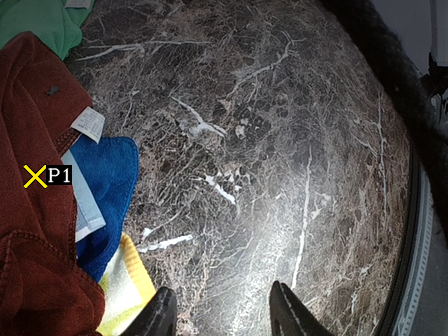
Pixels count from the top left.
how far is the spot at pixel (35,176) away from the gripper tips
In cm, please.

13.9 centimeters

